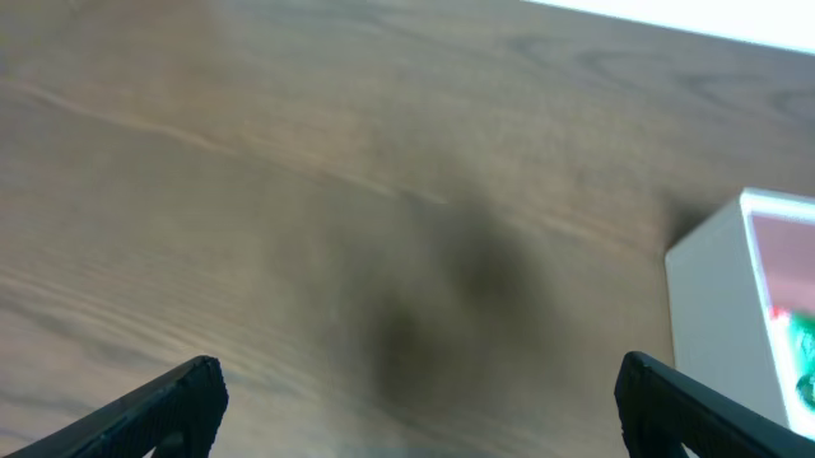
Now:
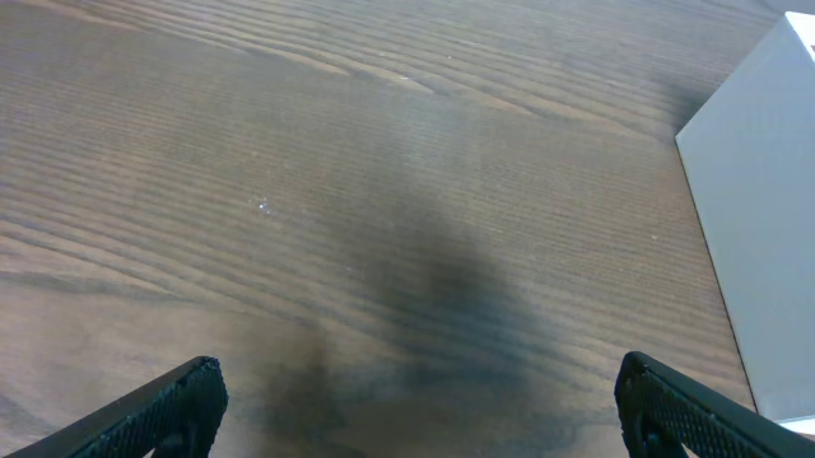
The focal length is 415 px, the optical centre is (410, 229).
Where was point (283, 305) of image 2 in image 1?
[348, 397]
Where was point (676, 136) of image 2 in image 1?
[665, 257]
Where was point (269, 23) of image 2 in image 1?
[337, 144]
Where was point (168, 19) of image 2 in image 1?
[262, 142]
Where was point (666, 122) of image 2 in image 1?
[660, 239]
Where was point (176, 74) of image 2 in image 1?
[269, 196]
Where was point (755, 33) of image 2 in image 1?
[761, 142]
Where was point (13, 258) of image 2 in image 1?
[174, 352]
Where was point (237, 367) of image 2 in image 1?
[318, 441]
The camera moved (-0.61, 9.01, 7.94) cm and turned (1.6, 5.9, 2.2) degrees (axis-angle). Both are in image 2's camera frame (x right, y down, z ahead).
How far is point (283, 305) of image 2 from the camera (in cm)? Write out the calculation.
Match in image 1: (348, 397)
Lens distortion: small
Corrected for the turn = (348, 397) rotated by (-1.6, -5.9, -2.2) degrees = (309, 417)
Parallax in y = 417 - 305 = 112 px
Pixels from centre = 417 - 229 = 188 px
Depth = (focal length * move down - pixels from centre * move ahead) / parallax = (415 * 9.01 - 188 * 7.94) / 112 = (3739.15 - 1492.72) / 112 = 2246.43 / 112 = 20.1 cm
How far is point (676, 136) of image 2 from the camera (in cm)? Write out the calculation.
Match in image 1: (665, 257)
Lens distortion: small
Corrected for the turn = (665, 257) rotated by (-1.6, -5.9, -2.2) degrees = (611, 258)
Parallax in y = 258 - 136 = 122 px
Pixels from centre = 258 - 229 = 29 px
Depth = (focal length * move down - pixels from centre * move ahead) / parallax = (415 * 9.01 - 29 * 7.94) / 122 = (3739.15 - 230.26) / 122 = 3508.89 / 122 = 28.8 cm
